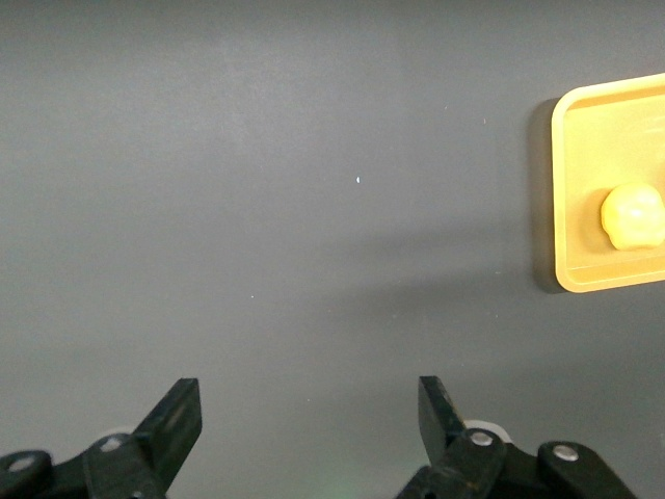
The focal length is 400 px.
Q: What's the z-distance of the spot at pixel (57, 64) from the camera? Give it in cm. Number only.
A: 49.1
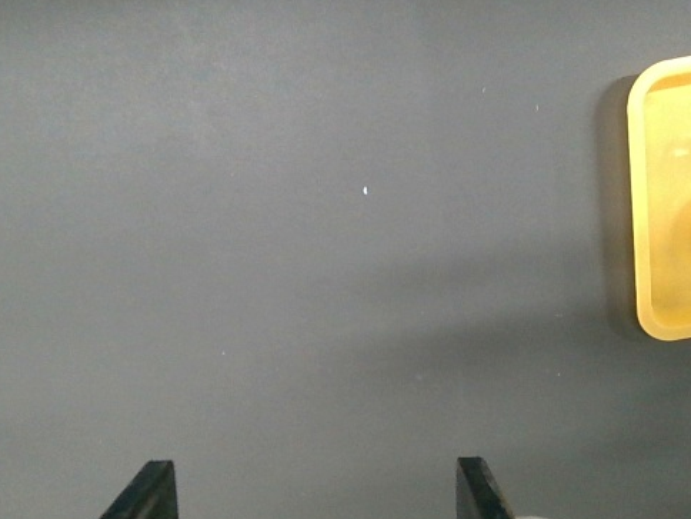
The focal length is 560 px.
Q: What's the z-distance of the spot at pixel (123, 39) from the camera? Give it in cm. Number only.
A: 50.7
